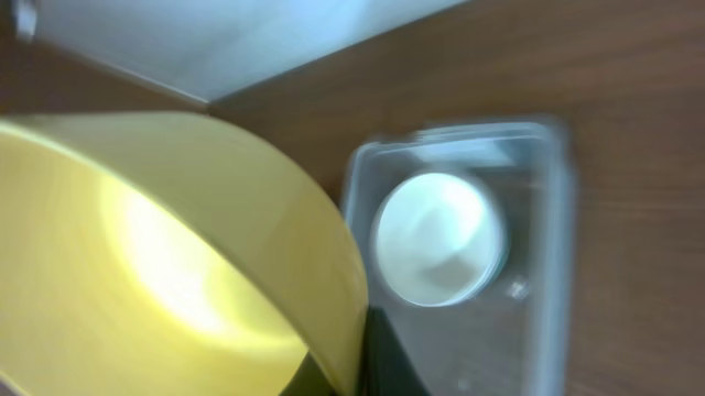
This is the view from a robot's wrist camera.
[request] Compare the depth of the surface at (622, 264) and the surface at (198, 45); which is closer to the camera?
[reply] the surface at (622, 264)
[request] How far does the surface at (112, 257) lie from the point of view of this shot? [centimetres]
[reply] 13.2 cm
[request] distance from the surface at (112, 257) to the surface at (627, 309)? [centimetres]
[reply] 32.6 cm
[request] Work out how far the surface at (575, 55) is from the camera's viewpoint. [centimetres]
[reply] 31.8 cm
